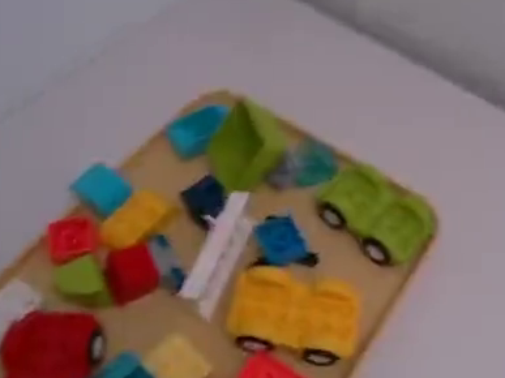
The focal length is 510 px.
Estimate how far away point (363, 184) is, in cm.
44.6
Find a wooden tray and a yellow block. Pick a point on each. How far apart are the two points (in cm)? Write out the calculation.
Wooden tray: at (165, 319), depth ≈ 39.0 cm
Yellow block: at (137, 218), depth ≈ 41.2 cm
Offset in the image plane ≈ 8.3 cm
Depth offset = 41.2 − 39.0 = 2.2 cm
Straight-line distance = √(offset in the image plane² + depth offset²) = √(8.3² + 2.2²) = 8.6 cm
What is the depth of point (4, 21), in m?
0.434
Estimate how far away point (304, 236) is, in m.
0.439
